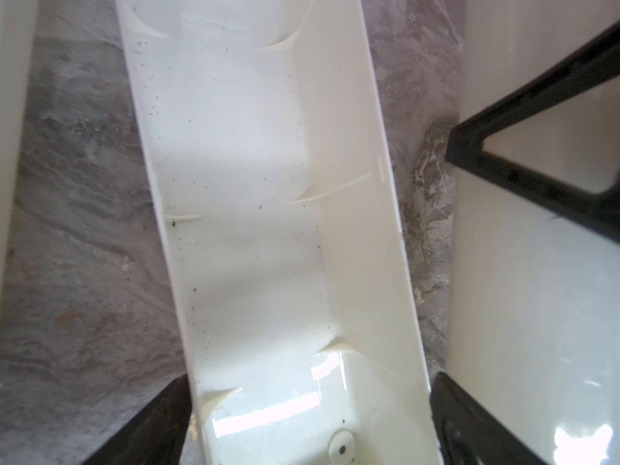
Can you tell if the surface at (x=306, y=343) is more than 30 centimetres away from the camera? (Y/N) N
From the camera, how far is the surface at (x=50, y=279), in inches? about 4.2 inches
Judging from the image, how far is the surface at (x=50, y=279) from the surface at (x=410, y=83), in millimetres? about 244 millimetres
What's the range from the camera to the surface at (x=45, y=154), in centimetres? about 10.8 centimetres
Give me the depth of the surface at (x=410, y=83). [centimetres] about 20.4 centimetres
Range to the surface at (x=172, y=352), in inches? about 4.8 inches
